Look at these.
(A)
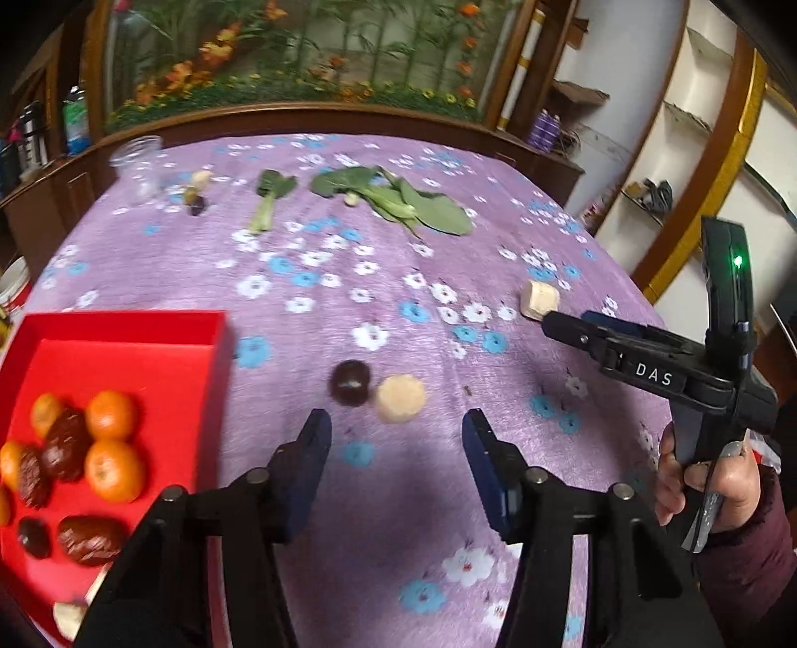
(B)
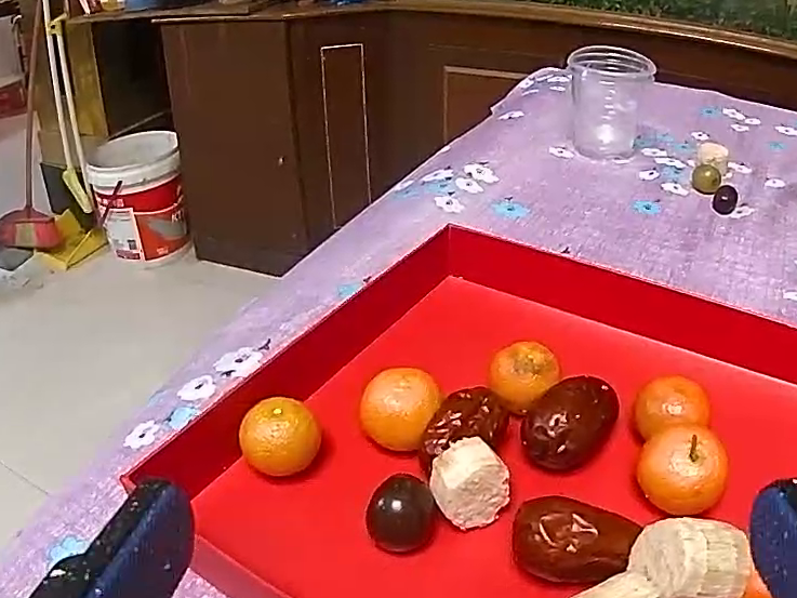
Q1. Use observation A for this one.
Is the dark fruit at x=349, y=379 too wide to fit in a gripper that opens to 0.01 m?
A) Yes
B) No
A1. A) Yes

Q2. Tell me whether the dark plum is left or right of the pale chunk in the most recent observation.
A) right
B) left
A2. B) left

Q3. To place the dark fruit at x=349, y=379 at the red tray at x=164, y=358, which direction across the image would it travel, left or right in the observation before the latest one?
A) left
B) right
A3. A) left

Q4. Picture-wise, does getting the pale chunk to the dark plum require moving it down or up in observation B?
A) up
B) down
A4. B) down

